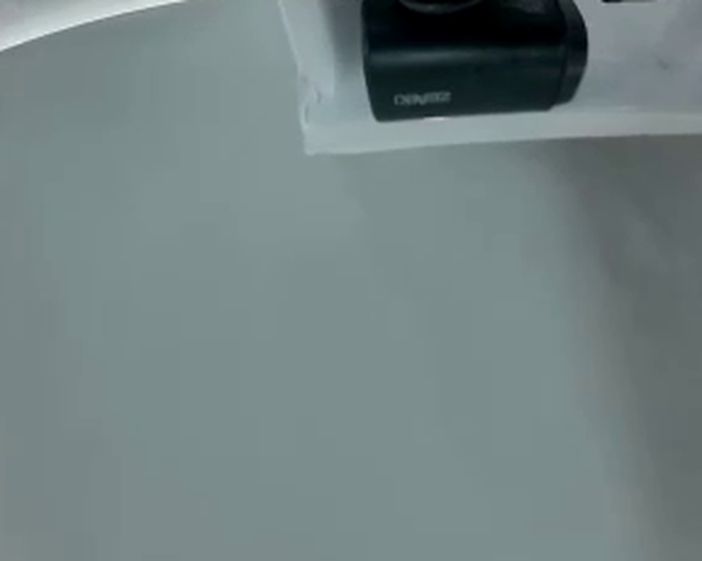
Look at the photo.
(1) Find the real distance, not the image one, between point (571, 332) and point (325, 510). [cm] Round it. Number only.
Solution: 28
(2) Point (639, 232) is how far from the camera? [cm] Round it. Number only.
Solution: 32
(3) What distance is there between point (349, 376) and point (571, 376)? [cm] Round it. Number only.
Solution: 20
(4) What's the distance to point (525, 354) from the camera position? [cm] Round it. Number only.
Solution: 32
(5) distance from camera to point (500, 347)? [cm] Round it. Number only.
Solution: 33
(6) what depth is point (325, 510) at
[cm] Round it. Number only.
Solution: 33
